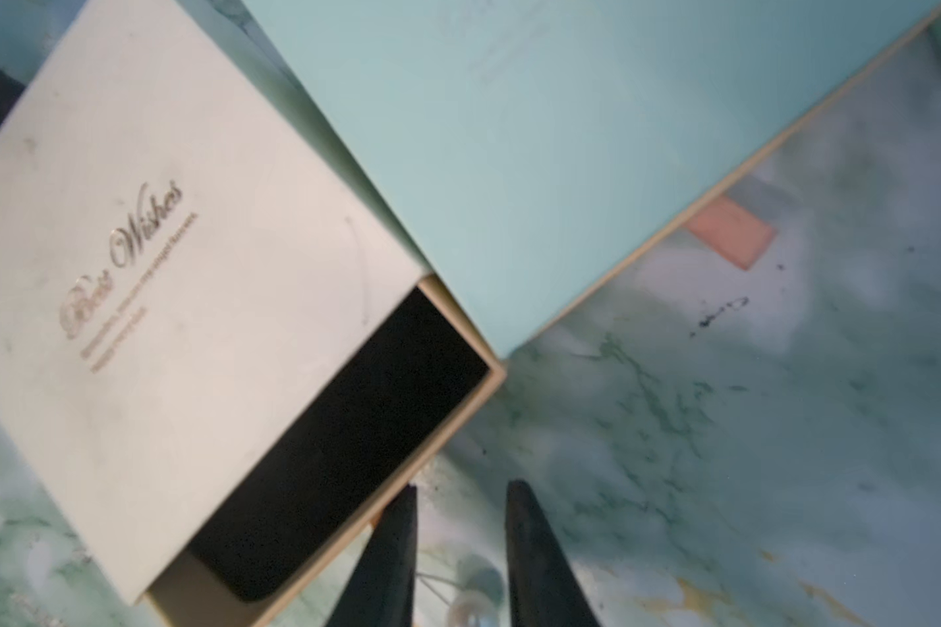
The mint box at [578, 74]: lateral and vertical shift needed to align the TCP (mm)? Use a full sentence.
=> For a straight-on approach to the mint box at [578, 74], shift the end effector 22 millimeters right and 80 millimeters up.
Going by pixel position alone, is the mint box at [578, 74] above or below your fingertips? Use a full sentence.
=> The mint box at [578, 74] appears above the fingertips in the photo.
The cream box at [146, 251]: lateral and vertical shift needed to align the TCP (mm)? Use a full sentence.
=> For a straight-on approach to the cream box at [146, 251], shift the end effector 66 millimeters left and 46 millimeters up.
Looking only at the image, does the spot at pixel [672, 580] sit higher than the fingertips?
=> No.
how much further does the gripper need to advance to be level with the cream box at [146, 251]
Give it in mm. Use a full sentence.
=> Along where the gripper points, the separation between its tips and the cream box at [146, 251] is 22 millimeters.
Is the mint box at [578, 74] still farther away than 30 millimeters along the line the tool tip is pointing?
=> no
